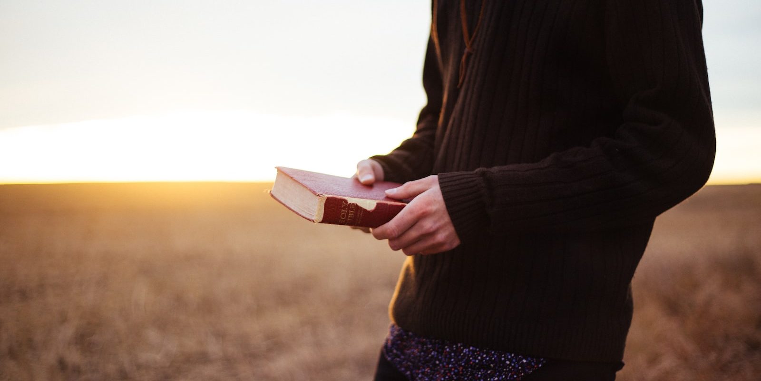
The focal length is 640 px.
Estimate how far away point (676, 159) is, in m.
0.913
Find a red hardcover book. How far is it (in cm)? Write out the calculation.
Position in the image: (335, 199)
Endpoints: (272, 186), (400, 209)
Span in the image = √((400 - 272)² + (209 - 186)²) = 130 px
Actual span ≈ 19.3 cm
Distance = focal length · actual span / span in the image = 640 · 19.3 / 130 = 95.0 cm
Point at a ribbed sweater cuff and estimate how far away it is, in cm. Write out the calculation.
Position in the image: (464, 201)
Endpoints: (455, 172), (473, 232)
Span in the image = √((473 - 455)² + (232 - 172)²) = 63 px
Actual span ≈ 9.3 cm
Distance = focal length · actual span / span in the image = 640 · 9.3 / 63 = 94.5 cm
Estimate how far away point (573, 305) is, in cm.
103.0
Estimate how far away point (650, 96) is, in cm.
92.4
